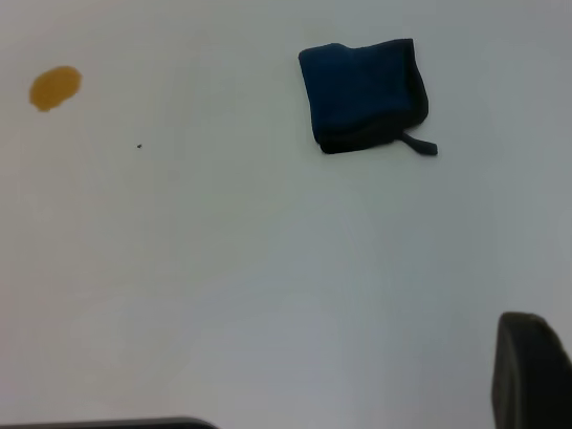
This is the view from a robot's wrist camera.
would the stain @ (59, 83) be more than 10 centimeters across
No.
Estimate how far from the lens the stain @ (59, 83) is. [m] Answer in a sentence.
The estimated depth of the stain @ (59, 83) from the camera is 0.627 meters.
